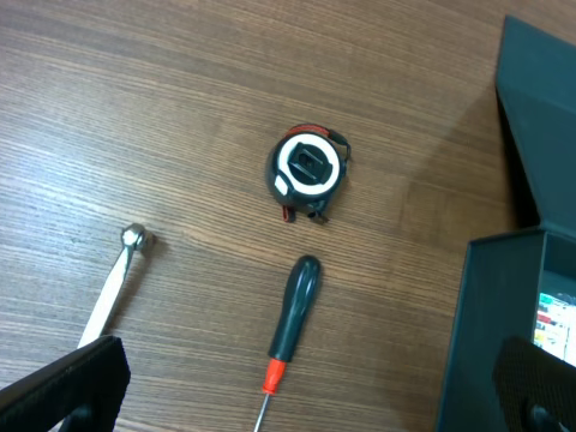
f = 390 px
viewer distance to point (475, 239) = 32.9 centimeters
point (441, 244) distance from point (85, 375) = 29.5 centimeters
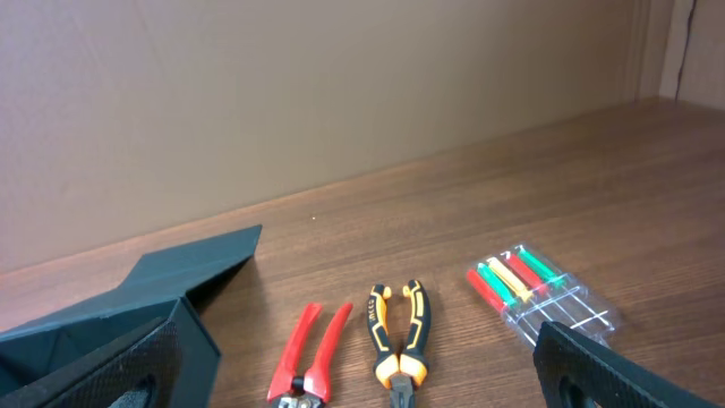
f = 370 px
viewer distance to point (228, 116) = 57.0 centimeters
point (228, 116) distance from point (334, 73) = 17.8 centimeters
